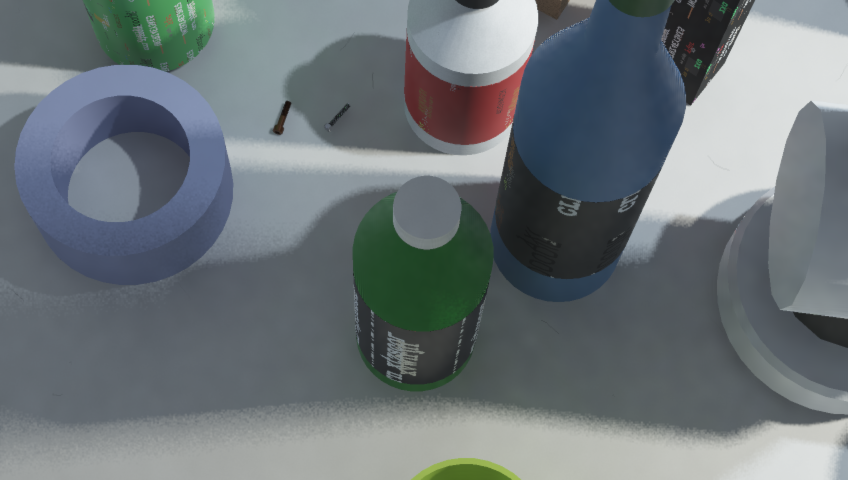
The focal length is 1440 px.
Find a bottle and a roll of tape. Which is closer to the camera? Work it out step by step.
Bottle: pixel (420, 284), depth: about 66.0 cm
Roll of tape: pixel (102, 118), depth: about 82.2 cm
Depths: 66.0 < 82.2
Closer: bottle
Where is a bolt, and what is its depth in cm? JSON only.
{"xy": [282, 119], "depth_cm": 84.8}
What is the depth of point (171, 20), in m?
0.81
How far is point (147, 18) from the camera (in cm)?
79.5
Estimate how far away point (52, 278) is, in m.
0.81
